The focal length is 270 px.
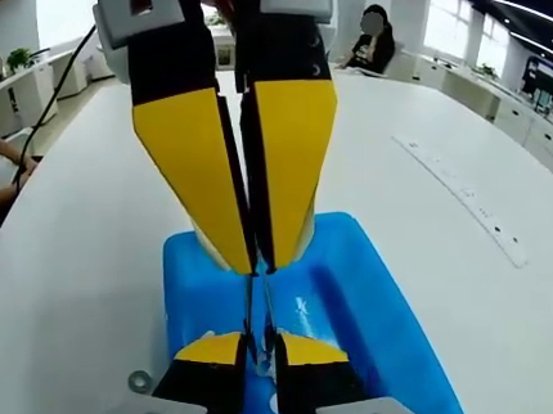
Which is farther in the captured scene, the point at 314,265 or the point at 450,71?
the point at 450,71

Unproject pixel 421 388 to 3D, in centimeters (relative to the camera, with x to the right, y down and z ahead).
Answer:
(7.6, 9.3, 10.3)

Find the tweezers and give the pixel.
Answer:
(259,307)

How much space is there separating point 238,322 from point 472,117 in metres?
0.894

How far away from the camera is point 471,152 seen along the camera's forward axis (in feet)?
1.418

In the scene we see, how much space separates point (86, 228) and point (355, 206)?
0.269 metres

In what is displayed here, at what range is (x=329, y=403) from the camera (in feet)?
0.196

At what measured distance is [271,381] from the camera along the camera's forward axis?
0.137 meters

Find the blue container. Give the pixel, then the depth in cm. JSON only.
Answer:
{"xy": [378, 337], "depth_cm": 14.3}

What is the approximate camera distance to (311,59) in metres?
0.064

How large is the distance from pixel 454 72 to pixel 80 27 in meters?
5.037

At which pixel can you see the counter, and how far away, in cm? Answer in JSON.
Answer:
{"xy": [58, 286], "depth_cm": 16.3}

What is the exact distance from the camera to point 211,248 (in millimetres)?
70

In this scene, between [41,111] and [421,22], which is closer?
[41,111]

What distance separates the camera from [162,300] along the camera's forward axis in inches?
6.81

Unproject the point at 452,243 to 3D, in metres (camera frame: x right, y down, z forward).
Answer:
(0.182, 0.037, 0.238)

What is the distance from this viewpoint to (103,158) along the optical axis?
0.311 m

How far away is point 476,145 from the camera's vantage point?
469mm

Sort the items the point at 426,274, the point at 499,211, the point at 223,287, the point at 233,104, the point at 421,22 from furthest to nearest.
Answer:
1. the point at 421,22
2. the point at 233,104
3. the point at 499,211
4. the point at 426,274
5. the point at 223,287

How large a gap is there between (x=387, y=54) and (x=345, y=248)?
7.520 feet
